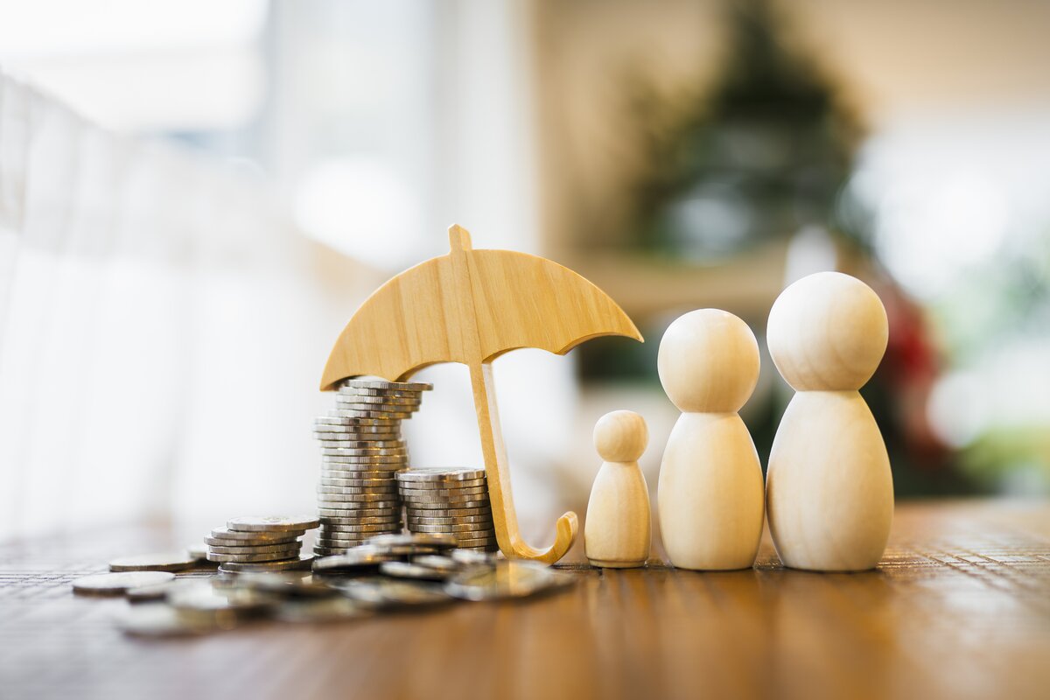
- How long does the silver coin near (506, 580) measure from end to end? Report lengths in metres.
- 0.027 m
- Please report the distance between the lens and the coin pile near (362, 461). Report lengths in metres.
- 0.314 m
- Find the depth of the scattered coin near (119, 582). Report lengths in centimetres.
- 29.3 cm
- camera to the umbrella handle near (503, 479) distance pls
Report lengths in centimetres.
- 31.8 cm
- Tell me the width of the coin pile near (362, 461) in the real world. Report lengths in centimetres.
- 2.0 cm
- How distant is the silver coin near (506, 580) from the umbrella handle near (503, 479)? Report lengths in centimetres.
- 4.2 cm
